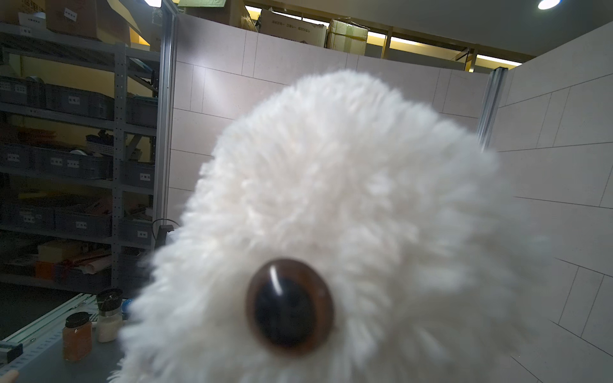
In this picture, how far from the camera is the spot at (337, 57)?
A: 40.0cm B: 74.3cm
B
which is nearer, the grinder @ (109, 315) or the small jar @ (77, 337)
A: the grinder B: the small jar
B
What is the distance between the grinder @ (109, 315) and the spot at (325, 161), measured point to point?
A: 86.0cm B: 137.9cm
A
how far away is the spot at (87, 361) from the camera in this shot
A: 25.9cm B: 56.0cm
B
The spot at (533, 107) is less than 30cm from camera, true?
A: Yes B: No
B
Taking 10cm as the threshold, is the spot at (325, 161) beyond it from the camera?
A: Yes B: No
B
